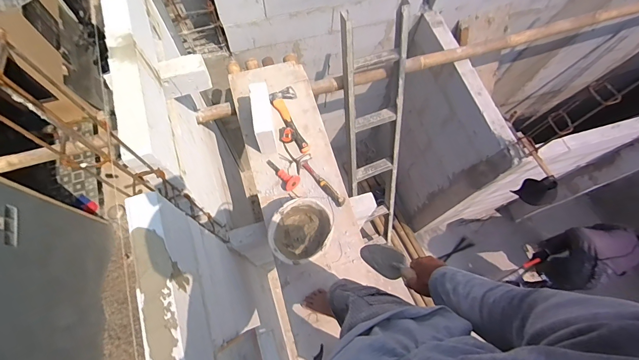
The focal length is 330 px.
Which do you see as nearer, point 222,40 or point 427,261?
point 427,261

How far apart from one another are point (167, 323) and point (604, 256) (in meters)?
2.483

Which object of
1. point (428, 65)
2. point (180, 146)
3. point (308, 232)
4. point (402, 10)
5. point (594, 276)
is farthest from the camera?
point (594, 276)

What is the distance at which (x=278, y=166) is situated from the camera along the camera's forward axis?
1469mm

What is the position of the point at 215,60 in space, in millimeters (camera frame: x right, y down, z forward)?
(-620, -713, 1950)

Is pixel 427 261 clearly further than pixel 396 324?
Yes

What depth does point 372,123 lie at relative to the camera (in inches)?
73.24

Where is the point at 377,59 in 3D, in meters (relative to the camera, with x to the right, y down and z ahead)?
(0.290, -0.607, 1.638)

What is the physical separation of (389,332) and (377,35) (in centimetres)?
197.3

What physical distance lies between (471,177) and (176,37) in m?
1.842

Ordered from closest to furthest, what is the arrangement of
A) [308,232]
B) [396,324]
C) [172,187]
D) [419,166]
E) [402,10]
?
1. [396,324]
2. [172,187]
3. [308,232]
4. [402,10]
5. [419,166]

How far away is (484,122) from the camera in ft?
5.726

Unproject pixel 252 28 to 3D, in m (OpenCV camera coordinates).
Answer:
(-0.365, -0.826, 1.783)

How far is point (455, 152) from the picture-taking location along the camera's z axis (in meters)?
2.041

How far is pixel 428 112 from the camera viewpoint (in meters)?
2.296

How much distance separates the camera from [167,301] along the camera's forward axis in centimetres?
70.4

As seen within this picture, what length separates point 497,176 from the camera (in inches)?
69.85

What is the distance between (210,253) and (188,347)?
45.9 cm

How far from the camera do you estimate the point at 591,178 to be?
7.170 feet

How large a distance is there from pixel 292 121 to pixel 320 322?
2.883 ft

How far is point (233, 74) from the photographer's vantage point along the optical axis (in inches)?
64.31

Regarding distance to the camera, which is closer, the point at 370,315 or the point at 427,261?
the point at 370,315

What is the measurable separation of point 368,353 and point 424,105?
2139 millimetres
